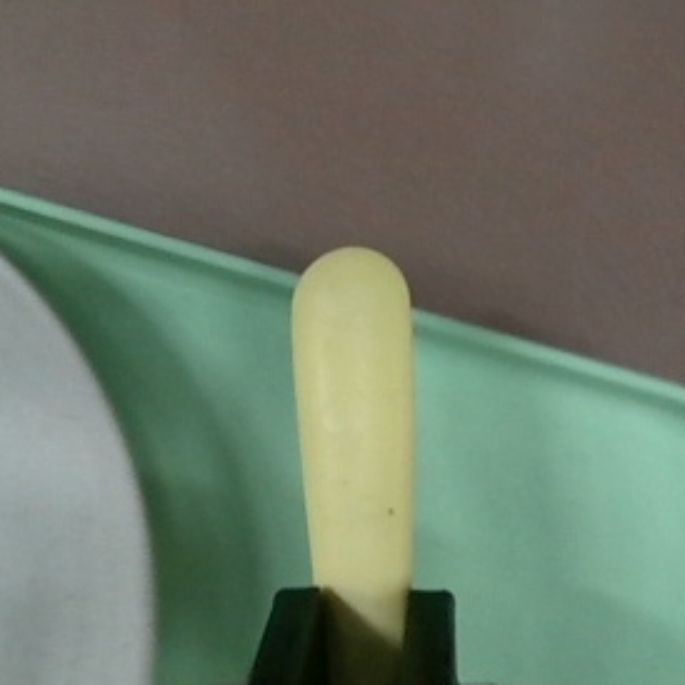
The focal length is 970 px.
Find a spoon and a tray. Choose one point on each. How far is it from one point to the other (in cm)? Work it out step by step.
Spoon: at (353, 301), depth ≈ 15.7 cm
Tray: at (603, 518), depth ≈ 20.6 cm
Offset across the image ≈ 6.8 cm
Depth offset = 20.6 − 15.7 = 4.9 cm
Straight-line distance = √(offset across the image² + depth offset²) = √(6.8² + 4.9²) = 8.4 cm
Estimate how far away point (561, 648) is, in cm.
20.4
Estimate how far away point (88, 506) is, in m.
0.207
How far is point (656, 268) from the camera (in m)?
0.216
